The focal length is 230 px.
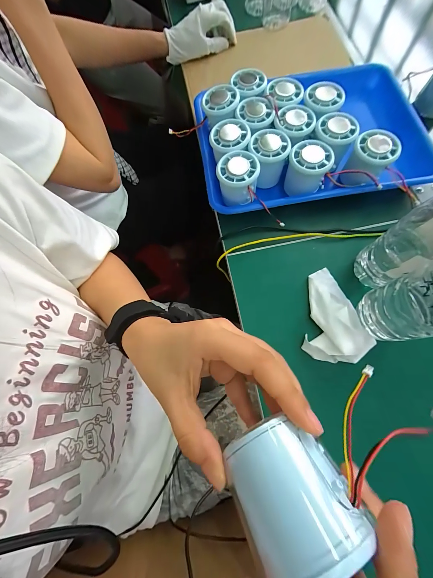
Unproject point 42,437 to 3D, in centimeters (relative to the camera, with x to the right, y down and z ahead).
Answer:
(-14.5, 12.3, 19.3)

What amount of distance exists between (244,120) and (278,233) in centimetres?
16.5

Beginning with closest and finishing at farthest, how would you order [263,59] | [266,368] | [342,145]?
[266,368], [342,145], [263,59]

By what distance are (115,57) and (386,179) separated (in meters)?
0.543

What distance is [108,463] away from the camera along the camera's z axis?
25.3 centimetres

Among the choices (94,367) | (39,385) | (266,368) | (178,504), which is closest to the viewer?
(266,368)

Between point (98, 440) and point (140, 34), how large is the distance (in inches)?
24.63

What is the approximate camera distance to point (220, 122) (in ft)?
1.081

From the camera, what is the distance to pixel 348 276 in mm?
317

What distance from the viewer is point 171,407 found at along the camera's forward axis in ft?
0.487

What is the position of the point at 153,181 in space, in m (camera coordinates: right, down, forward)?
(-0.166, -0.282, 0.612)

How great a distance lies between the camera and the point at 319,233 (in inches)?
13.17

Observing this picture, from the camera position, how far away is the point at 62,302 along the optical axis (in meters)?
0.228

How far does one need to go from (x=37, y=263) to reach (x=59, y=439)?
16.1 centimetres

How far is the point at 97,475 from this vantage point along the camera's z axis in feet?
0.780

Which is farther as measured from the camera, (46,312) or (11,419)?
(46,312)

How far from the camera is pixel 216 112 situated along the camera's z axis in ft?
1.110

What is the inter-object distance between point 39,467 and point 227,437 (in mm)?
245

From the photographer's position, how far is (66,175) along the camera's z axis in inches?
13.58

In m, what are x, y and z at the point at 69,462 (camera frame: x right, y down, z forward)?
(-0.131, 0.154, 0.208)

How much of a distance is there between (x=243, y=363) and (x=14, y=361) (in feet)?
0.592

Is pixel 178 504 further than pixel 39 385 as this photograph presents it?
Yes

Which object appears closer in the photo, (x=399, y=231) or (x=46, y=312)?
(x=46, y=312)
